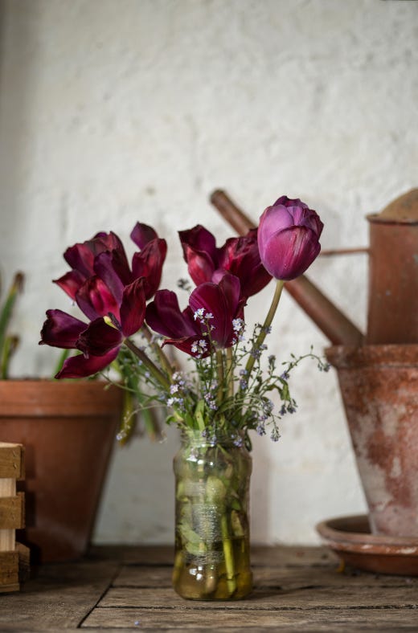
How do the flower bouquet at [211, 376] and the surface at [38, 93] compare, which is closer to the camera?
flower bouquet at [211, 376]
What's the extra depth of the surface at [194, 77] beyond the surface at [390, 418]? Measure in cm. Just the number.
26.8
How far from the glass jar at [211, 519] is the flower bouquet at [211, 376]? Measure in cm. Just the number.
13.0
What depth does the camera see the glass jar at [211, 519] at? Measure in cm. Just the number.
94.9
